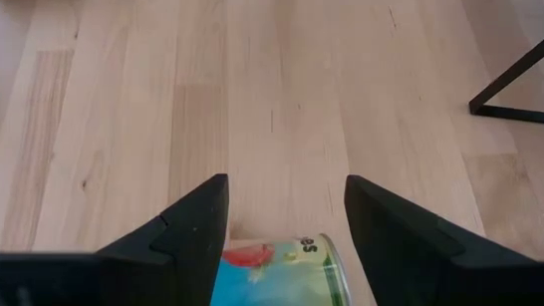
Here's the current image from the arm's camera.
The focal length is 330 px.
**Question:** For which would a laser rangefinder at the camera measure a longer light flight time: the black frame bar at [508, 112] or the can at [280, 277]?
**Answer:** the black frame bar

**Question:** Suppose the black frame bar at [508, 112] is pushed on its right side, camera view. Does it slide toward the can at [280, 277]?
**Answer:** yes

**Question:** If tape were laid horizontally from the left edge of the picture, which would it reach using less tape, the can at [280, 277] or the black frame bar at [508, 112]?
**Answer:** the can

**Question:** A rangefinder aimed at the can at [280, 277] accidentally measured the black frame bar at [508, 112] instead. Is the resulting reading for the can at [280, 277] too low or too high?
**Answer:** too high

